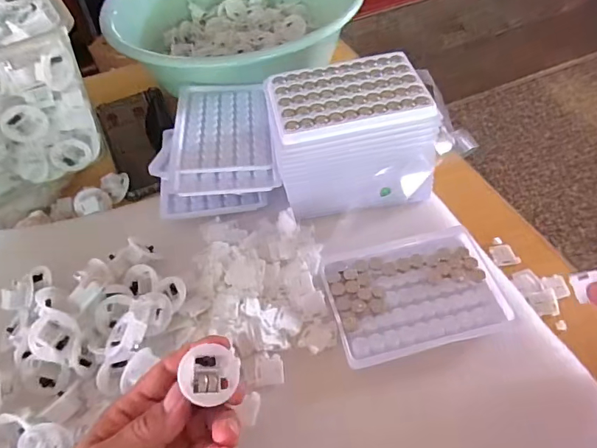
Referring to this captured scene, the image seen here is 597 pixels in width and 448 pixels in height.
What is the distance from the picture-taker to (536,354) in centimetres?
31.0

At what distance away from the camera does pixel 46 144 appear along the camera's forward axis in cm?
38.5

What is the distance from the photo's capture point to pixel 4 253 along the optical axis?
1.472 ft

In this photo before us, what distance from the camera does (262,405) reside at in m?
0.308

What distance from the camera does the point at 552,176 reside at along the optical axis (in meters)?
1.356

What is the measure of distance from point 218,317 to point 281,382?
66 millimetres

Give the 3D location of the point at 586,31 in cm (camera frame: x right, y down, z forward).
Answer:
(119.2, -79.8, 186.4)

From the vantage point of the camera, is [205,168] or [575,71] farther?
[575,71]

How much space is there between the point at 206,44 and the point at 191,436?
49.1cm

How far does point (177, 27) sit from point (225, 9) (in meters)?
0.071

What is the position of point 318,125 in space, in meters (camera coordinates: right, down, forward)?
(0.016, -0.076, 0.346)

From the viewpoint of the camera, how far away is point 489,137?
1489mm

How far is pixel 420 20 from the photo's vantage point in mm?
1856

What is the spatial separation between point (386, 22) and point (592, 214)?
3.533ft

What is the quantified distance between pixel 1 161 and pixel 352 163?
0.292m

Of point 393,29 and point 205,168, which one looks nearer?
point 205,168

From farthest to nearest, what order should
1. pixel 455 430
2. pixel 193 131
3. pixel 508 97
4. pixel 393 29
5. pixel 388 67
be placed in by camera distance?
pixel 393 29, pixel 508 97, pixel 193 131, pixel 388 67, pixel 455 430

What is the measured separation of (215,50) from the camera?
579 mm

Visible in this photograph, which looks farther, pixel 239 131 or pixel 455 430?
pixel 239 131

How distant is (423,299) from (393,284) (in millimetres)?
25

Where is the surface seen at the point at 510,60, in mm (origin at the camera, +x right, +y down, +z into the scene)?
(839, -650, 1783)

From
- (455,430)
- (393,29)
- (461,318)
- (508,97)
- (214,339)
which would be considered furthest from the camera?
(393,29)

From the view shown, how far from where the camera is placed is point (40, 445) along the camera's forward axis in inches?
11.10
